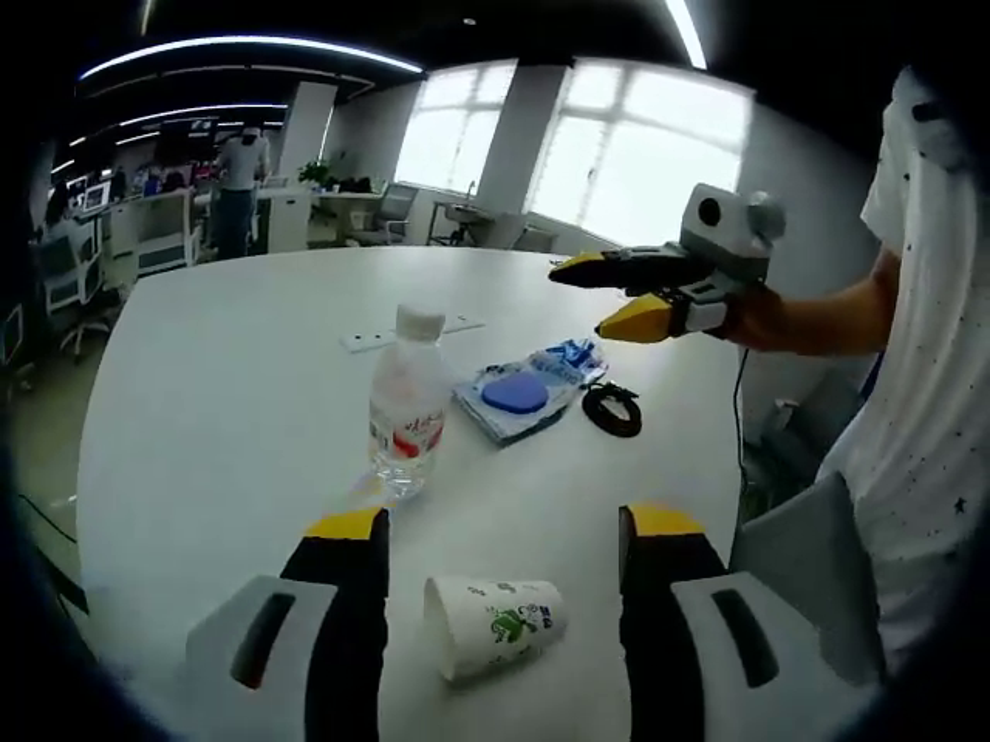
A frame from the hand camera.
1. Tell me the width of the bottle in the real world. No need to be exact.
2 inches.
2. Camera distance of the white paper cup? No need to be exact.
6 inches.
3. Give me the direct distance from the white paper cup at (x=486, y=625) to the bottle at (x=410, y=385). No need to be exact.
6 inches.
